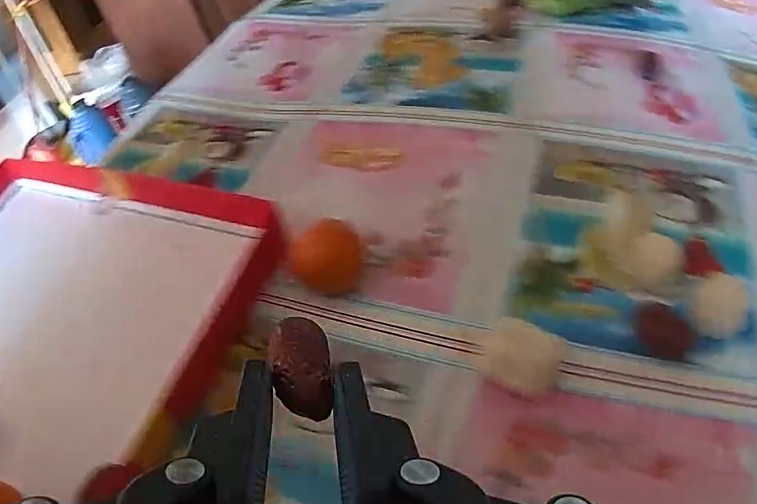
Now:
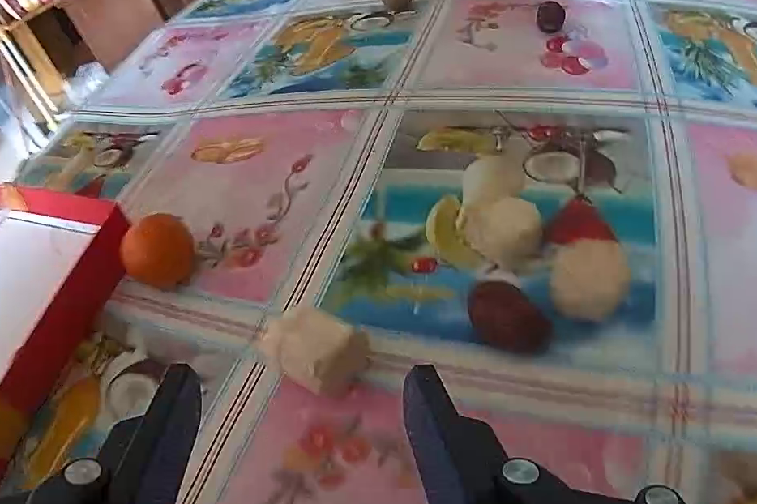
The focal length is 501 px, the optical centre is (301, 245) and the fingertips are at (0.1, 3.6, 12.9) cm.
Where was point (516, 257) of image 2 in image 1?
[660, 283]
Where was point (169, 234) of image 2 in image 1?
[344, 241]
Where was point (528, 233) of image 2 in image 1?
[673, 264]
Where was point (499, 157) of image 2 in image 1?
[631, 194]
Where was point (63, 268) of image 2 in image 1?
[217, 268]
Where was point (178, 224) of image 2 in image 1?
[349, 231]
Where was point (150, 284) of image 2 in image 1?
[316, 289]
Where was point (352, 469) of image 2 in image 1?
[557, 461]
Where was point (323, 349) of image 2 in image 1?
[540, 356]
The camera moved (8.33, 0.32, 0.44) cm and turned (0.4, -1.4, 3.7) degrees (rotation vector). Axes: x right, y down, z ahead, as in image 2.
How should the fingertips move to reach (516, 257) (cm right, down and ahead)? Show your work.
Match in image 1: (660, 283)
Lens distortion: too large to triangulate
Depth ≈ 16.2 cm
Right of the camera ≈ 7.5 cm
Down from the camera ≈ 0.4 cm
Offset = (right, down, depth) - fingertips = (7.5, 0.4, 16.2) - (0.1, 3.6, 12.9) = (7.4, -3.2, 3.3) cm
Between the fingers? no
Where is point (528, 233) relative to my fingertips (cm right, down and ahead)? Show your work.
Match in image 1: (673, 264)
Lens distortion: too large to triangulate
Depth ≈ 16.0 cm
Right of the camera ≈ 7.8 cm
Down from the camera ≈ -0.4 cm
Offset = (right, down, depth) - fingertips = (7.8, -0.4, 16.0) - (0.1, 3.6, 12.9) = (7.7, -4.0, 3.1) cm
Between the fingers? no
